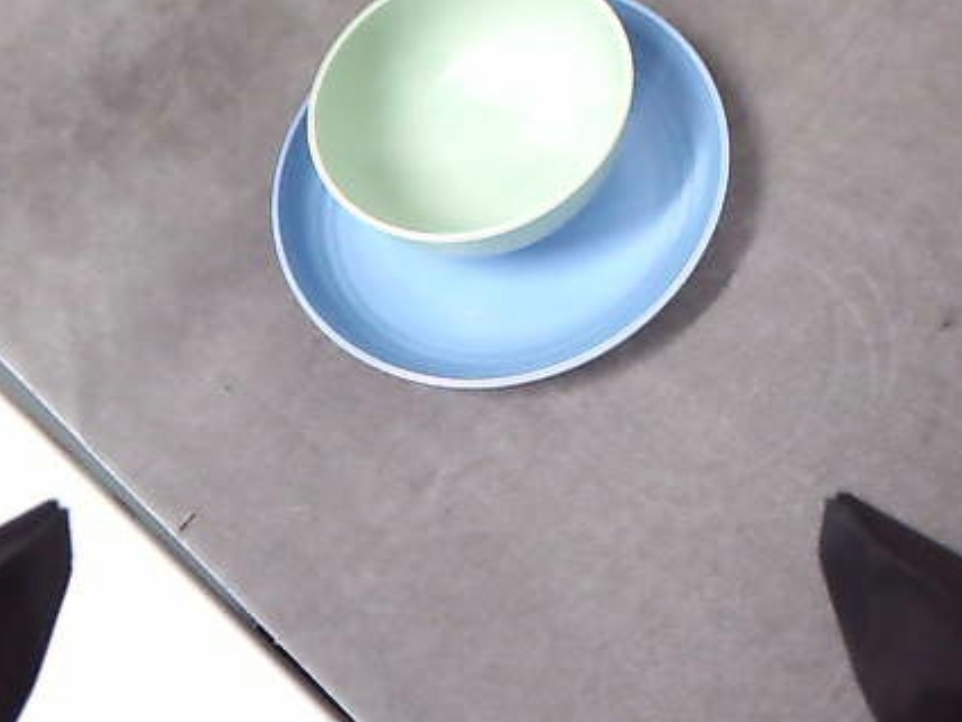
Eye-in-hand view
Looking at the image, how far left or right of the fingertips is the plate at (610, 265) (mm)? Roughly is fine. Should be 67 millimetres to the right.
Looking at the image, how far left or right of the fingertips is the bowl at (474, 93) (mm)? Roughly is fine. Should be 13 millimetres to the right.
How far is it, along the gripper's heading, from the fingertips to the bowl at (474, 93) (mm)? Roughly is fine. Something like 362 millimetres.
